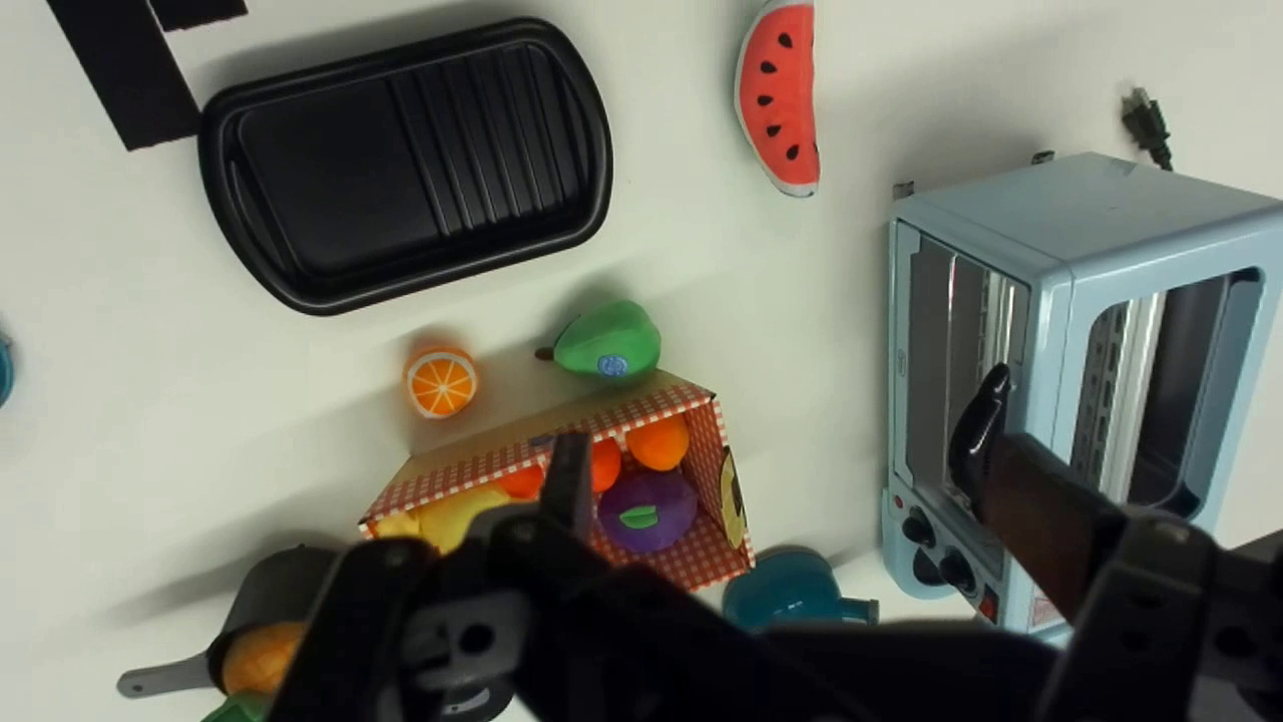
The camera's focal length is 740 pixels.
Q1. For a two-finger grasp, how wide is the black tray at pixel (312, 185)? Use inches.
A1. Around 6.0in

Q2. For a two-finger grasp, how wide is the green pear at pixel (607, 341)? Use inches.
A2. Around 2.2in

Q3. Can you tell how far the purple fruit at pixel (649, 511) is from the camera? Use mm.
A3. Around 605mm

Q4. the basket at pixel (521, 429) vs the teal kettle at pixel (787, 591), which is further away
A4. The teal kettle

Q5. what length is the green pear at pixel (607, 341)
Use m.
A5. Around 0.083m

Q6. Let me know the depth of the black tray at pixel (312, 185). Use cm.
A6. Around 49.3cm

